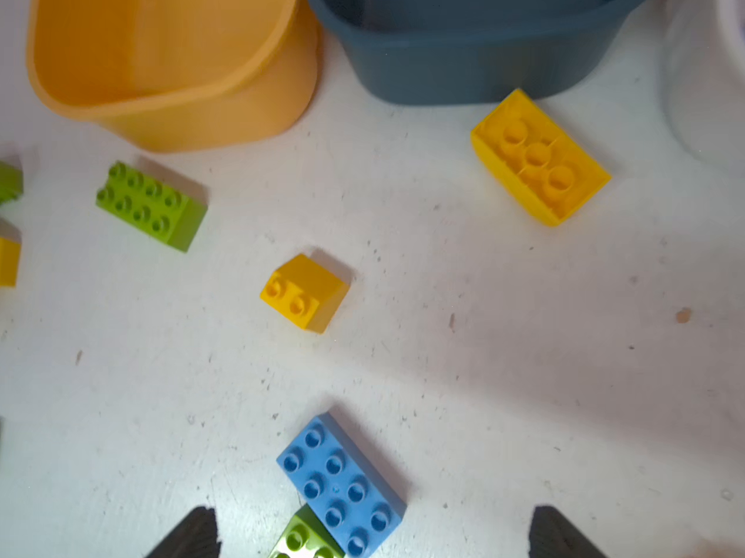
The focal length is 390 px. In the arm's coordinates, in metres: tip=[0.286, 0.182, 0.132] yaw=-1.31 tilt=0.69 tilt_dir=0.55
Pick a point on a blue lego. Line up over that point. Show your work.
Blue lego: at (349, 494)
Going straight down, the gripper lands at: (414, 449)
Offset right in the image ≈ -0.030 m
Offset up in the image ≈ -0.017 m
Image right, in the arm's axes = (cos(yaw), sin(yaw)) = (cos(-1.31), sin(-1.31)) = (0.258, -0.966)
Image up, in the arm's axes = (-sin(yaw), cos(yaw)) = (0.966, 0.258)
Move = offset right × image right + offset up × image up = -0.030 × (0.258, -0.966) + (-0.017) × (0.966, 0.258) = (-0.024, 0.025) m
Goal = tip + move = (0.286, 0.182) + (-0.024, 0.025) = (0.262, 0.207) m
Length of the move = √((-0.024)² + 0.025²) = 0.035 m
Lined up to begin with (within 0.02 m)? 0.035 ≥ 0.02, so no
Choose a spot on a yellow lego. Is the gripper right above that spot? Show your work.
Yellow lego: at (544, 169)
Going straight down, the gripper lands at: (414, 449)
Offset right in the image ≈ 0.071 m
Offset up in the image ≈ 0.131 m
Image right, in the arm's axes = (cos(yaw), sin(yaw)) = (cos(-1.31), sin(-1.31)) = (0.258, -0.966)
Image up, in the arm's axes = (-sin(yaw), cos(yaw)) = (0.966, 0.258)
Move = offset right × image right + offset up × image up = 0.071 × (0.258, -0.966) + 0.131 × (0.966, 0.258) = (0.145, -0.035) m
Goal = tip + move = (0.286, 0.182) + (0.145, -0.035) = (0.431, 0.147) m
Length of the move = √(0.145² + (-0.035)²) = 0.149 m
Lined up (within 0.02 m)? 0.149 ≥ 0.02, so no
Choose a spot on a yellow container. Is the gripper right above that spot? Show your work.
Yellow container: at (173, 51)
Going straight down, the gripper lands at: (414, 449)
Offset right in the image ≈ -0.163 m
Offset up in the image ≈ 0.250 m
Image right, in the arm's axes = (cos(yaw), sin(yaw)) = (cos(-1.31), sin(-1.31)) = (0.258, -0.966)
Image up, in the arm's axes = (-sin(yaw), cos(yaw)) = (0.966, 0.258)
Move = offset right × image right + offset up × image up = -0.163 × (0.258, -0.966) + 0.250 × (0.966, 0.258) = (0.199, 0.222) m
Goal = tip + move = (0.286, 0.182) + (0.199, 0.222) = (0.485, 0.404) m
Length of the move = √(0.199² + 0.222²) = 0.298 m
Lined up (within 0.02 m)? 0.298 ≥ 0.02, so no
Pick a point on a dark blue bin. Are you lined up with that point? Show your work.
Dark blue bin: at (466, 42)
Going straight down, the gripper lands at: (414, 449)
Offset right in the image ≈ 0.034 m
Offset up in the image ≈ 0.165 m
Image right, in the arm's axes = (cos(yaw), sin(yaw)) = (cos(-1.31), sin(-1.31)) = (0.258, -0.966)
Image up, in the arm's axes = (-sin(yaw), cos(yaw)) = (0.966, 0.258)
Move = offset right × image right + offset up × image up = 0.034 × (0.258, -0.966) + 0.165 × (0.966, 0.258) = (0.168, 0.010) m
Goal = tip + move = (0.286, 0.182) + (0.168, 0.010) = (0.454, 0.192) m
Length of the move = √(0.168² + 0.010²) = 0.168 m
Lined up (within 0.02 m)? 0.168 ≥ 0.02, so no
